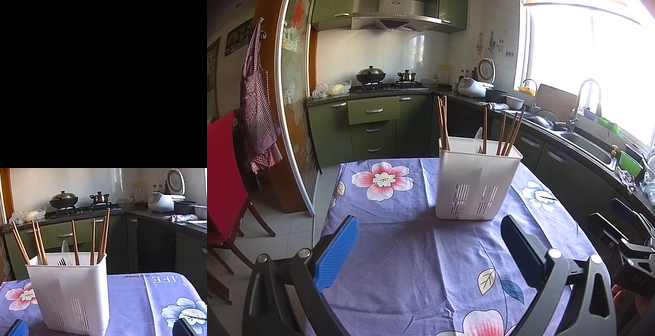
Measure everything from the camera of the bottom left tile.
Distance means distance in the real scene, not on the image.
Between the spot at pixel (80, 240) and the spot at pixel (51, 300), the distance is five feet.
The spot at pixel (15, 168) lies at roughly six feet from the camera.
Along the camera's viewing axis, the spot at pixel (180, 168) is five feet out.
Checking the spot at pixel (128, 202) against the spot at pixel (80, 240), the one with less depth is the spot at pixel (80, 240).
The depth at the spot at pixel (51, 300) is one foot.
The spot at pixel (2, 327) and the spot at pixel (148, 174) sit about seven feet from each other.
